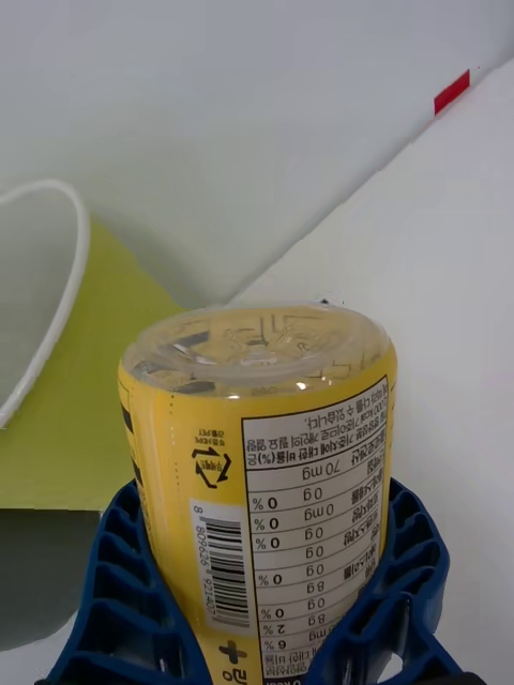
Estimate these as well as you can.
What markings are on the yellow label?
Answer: It has a barcode, a recycling symbol and a nutrition table with Korean text.
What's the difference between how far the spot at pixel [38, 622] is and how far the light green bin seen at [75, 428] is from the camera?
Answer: 5.9 in
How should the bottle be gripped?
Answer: Hold it gently but firmly around its sides, since squeezing too hard could dent the thin plastic.
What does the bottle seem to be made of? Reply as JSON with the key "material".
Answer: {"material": "plastic"}
